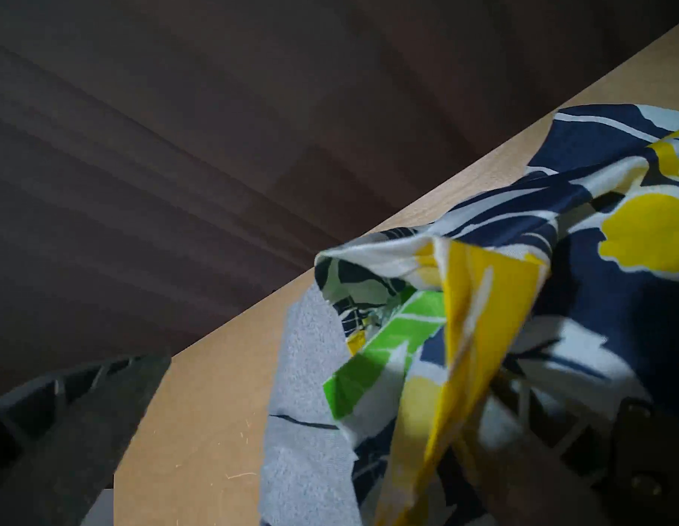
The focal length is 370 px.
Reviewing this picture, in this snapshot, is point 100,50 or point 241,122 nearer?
point 100,50

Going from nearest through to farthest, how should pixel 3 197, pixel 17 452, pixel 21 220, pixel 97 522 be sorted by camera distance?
pixel 17 452, pixel 3 197, pixel 21 220, pixel 97 522

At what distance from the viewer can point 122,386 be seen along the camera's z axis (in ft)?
0.262

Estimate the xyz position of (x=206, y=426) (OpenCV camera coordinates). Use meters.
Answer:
(-0.134, 0.171, 0.358)

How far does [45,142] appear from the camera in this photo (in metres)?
0.652

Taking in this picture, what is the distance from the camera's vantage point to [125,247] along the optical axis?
96.8 centimetres

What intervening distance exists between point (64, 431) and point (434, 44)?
85.2 centimetres

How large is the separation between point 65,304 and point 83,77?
2.829 feet

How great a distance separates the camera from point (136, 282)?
3.634 feet

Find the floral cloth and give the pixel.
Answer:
[626,278]

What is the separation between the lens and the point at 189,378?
1.323 feet

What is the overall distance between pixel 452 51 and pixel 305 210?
1.748ft

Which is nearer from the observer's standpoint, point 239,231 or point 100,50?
point 100,50

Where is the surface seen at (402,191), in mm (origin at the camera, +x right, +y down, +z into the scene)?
(185, -206, 1061)

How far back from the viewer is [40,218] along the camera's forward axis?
80.3 cm

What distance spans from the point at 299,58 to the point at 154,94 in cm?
29.7

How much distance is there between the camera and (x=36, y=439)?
0.055 meters

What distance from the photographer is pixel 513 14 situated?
68.6 centimetres
